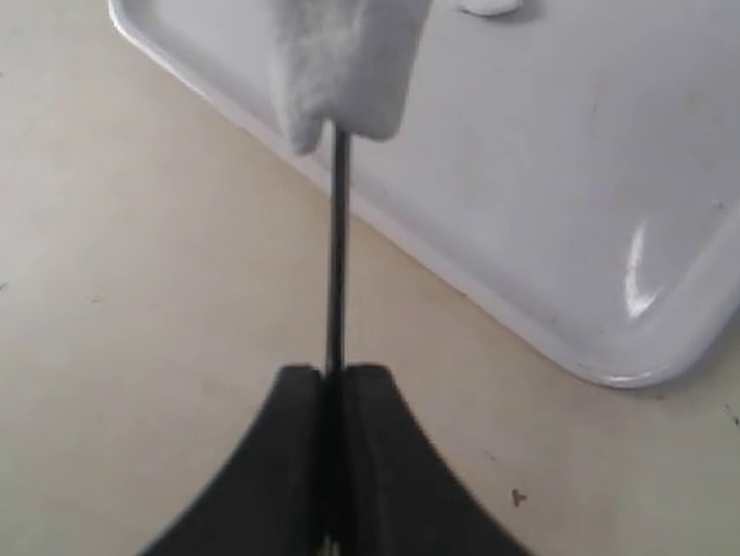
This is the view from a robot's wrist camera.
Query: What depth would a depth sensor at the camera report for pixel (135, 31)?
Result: 12.7 inches
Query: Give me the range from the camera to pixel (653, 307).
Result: 11.1 inches
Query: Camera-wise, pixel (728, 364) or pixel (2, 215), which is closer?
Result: pixel (728, 364)
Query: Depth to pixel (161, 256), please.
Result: 12.3 inches
